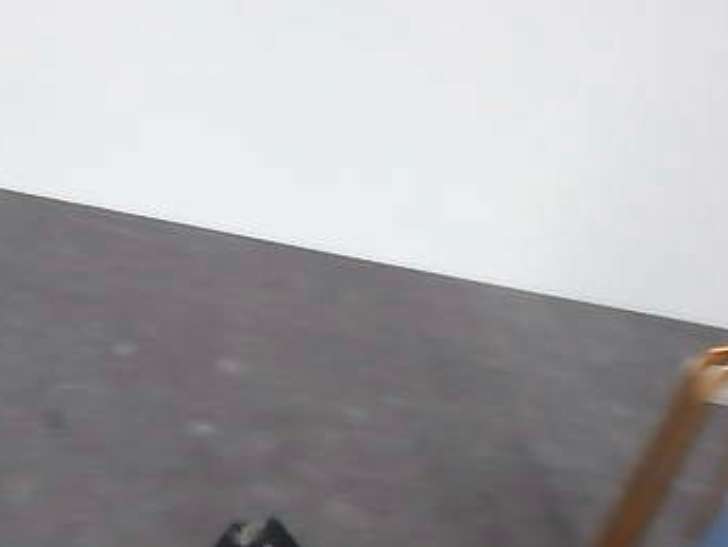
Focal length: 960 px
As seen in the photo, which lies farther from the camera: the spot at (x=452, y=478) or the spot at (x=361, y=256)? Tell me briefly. The spot at (x=361, y=256) is the more distant one.
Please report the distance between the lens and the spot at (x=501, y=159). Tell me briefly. Approximately 75.4 cm.
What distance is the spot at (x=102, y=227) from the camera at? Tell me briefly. Its depth is about 69.0 cm.
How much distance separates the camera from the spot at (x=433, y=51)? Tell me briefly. The camera is 70.7 cm from the spot at (x=433, y=51).
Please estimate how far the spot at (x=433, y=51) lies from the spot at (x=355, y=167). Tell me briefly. Approximately 10.1 cm.
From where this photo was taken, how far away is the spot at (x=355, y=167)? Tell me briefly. It's 73.9 cm away.
